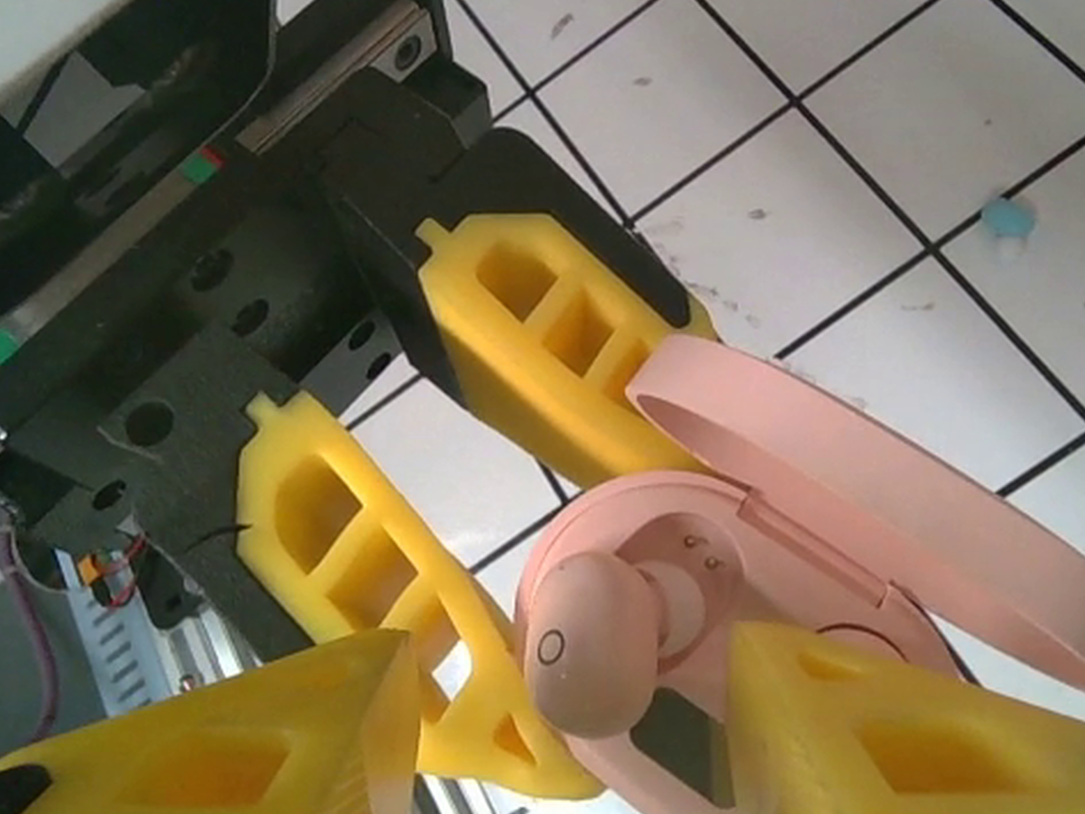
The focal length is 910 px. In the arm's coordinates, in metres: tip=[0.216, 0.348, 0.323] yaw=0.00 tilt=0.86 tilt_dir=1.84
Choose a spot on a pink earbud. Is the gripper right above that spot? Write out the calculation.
Pink earbud: at (605, 617)
Spot straight below the gripper: (592, 673)
Error right in the picture ≈ 0.002 m
Error up in the picture ≈ 0.006 m
Picture right, in the arm's axes = (cos(yaw), sin(yaw)) = (cos(0.00), sin(0.00)) = (1.000, 0.000)
Picture up, in the arm's axes = (-sin(yaw), cos(yaw)) = (0.000, 1.000)
Move = error right * picture right + error up * picture up = 0.002 * (1.000, 0.000) + 0.006 * (0.000, 1.000) = (0.002, 0.006) m
Target = tip + move = (0.216, 0.348) + (0.002, 0.006) = (0.218, 0.354) m
Length of the move = sqrt(0.002^2 + 0.006^2) = 0.006 m
Lined up (within 0.02 m)? 0.006 < 0.02, so yes
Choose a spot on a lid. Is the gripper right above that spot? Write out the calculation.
Lid: at (932, 534)
Spot straight below the gripper: (592, 673)
Error right in the picture ≈ 0.036 m
Error up in the picture ≈ 0.012 m
Picture right, in the arm's axes = (cos(yaw), sin(yaw)) = (cos(0.00), sin(0.00)) = (1.000, 0.000)
Picture up, in the arm's axes = (-sin(yaw), cos(yaw)) = (0.000, 1.000)
Move = error right * picture right + error up * picture up = 0.036 * (1.000, 0.000) + 0.012 * (0.000, 1.000) = (0.036, 0.012) m
Target = tip + move = (0.216, 0.348) + (0.036, 0.012) = (0.252, 0.360) m
Length of the move = sqrt(0.036^2 + 0.012^2) = 0.038 m
Lined up (within 0.02 m)? 0.038 >= 0.02, so no
